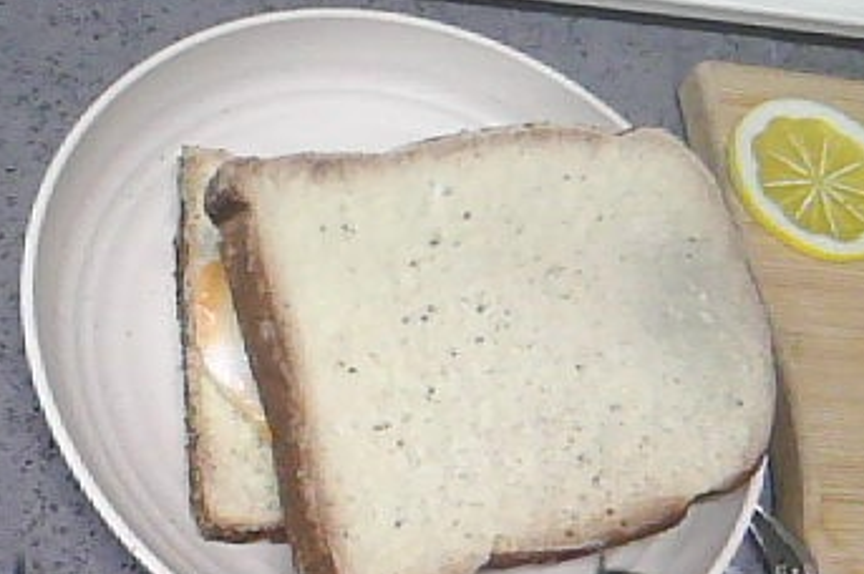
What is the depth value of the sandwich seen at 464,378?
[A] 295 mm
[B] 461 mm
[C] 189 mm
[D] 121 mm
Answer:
[A]
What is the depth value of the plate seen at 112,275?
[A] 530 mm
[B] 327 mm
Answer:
[B]
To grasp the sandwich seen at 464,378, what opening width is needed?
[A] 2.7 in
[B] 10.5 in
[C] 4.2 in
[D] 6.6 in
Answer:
[C]
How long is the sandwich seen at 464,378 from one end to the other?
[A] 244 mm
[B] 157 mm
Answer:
[B]
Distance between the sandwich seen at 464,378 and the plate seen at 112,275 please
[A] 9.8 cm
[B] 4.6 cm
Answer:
[A]
